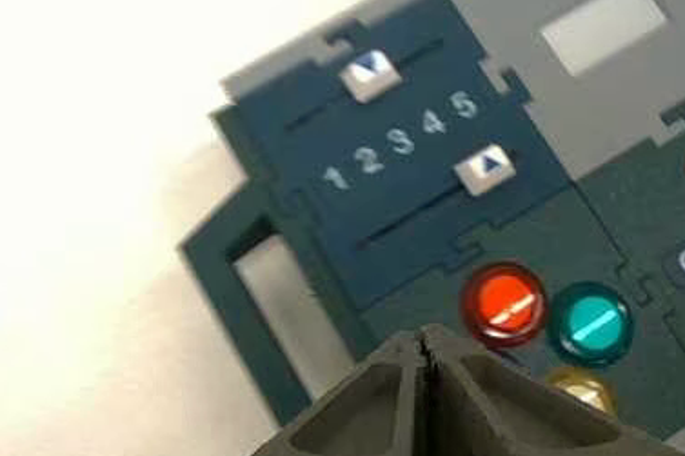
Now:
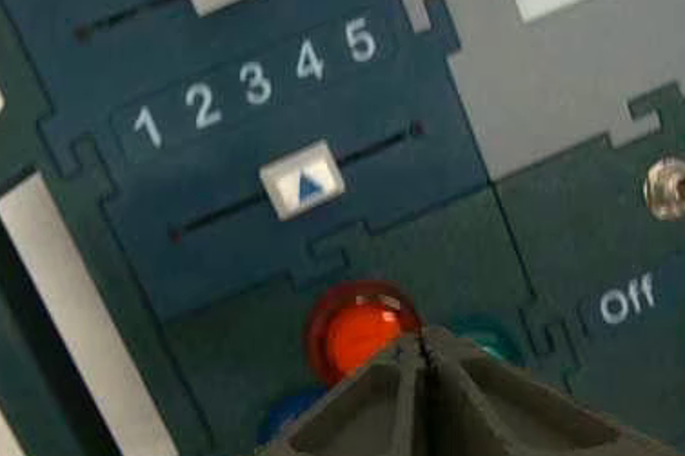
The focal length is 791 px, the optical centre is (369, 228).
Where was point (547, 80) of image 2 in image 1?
[597, 110]
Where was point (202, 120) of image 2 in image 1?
[369, 169]
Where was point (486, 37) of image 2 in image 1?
[548, 90]
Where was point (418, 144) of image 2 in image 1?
[516, 164]
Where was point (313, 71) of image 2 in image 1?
[437, 128]
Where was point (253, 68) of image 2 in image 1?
[395, 131]
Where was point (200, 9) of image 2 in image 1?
[361, 99]
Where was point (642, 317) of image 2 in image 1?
out of view
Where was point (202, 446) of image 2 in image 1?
hidden
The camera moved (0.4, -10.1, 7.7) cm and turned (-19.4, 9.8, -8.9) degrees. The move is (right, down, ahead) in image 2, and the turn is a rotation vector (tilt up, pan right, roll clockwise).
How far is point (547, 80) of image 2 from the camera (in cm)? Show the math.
Match in image 1: (597, 110)
Lens distortion: small
Without the rotation = (597, 110) rotated by (19.4, -9.8, 8.9) degrees = (510, -148)
Disparity in y = -148 - 80 = -228 px
Pixels from centre = -148 - 228 = -376 px
Depth = (focal length · move down - pixels from centre · move ahead) / disparity = (791 · (-10.1) - (-376) · 7.7) / (-228) = (-7989.1 - (-2895.2)) / (-228) = -5093.9 / (-228) = 22.3 cm
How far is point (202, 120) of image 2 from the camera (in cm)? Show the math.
Match in image 1: (369, 169)
Lens distortion: small
Without the rotation = (369, 169) rotated by (19.4, -9.8, 8.9) degrees = (258, -132)
Disparity in y = -132 - 120 = -252 px
Pixels from centre = -132 - 228 = -360 px
Depth = (focal length · move down - pixels from centre · move ahead) / disparity = (791 · (-10.1) - (-360) · 7.7) / (-252) = (-7989.1 - (-2772)) / (-252) = -5217.1 / (-252) = 20.7 cm
